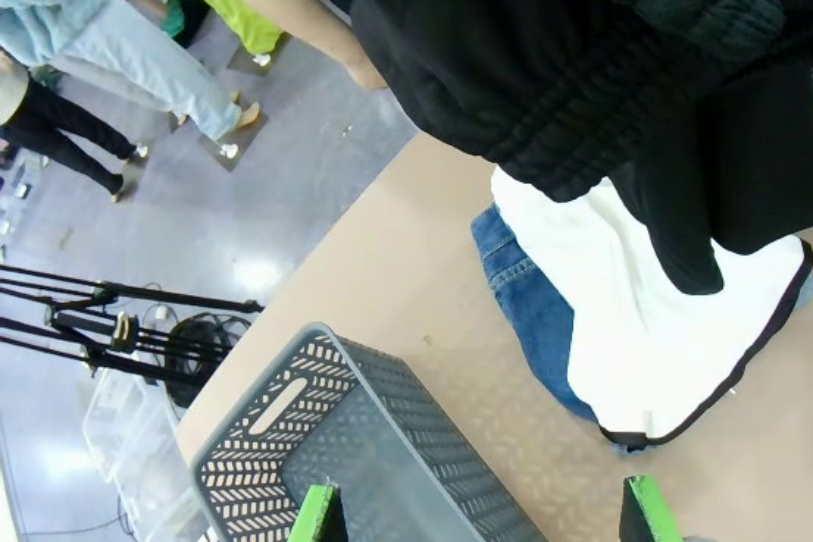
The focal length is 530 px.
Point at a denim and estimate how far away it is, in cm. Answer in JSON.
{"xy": [540, 318], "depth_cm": 45.0}
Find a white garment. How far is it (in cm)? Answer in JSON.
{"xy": [654, 350], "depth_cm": 36.9}
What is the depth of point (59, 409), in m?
2.366
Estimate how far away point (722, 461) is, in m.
0.400
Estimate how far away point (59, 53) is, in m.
1.186
